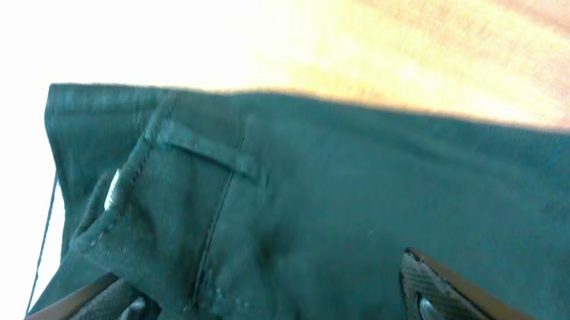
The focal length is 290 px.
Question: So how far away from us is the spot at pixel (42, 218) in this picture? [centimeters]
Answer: 14.9 cm

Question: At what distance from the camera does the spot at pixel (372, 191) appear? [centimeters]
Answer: 20.1 cm

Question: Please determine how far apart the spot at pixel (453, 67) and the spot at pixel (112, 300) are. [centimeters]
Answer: 30.0 cm

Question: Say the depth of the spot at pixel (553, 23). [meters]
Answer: 0.322 m

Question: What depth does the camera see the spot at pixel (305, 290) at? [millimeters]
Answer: 169 mm

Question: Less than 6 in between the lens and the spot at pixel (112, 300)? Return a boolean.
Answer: true

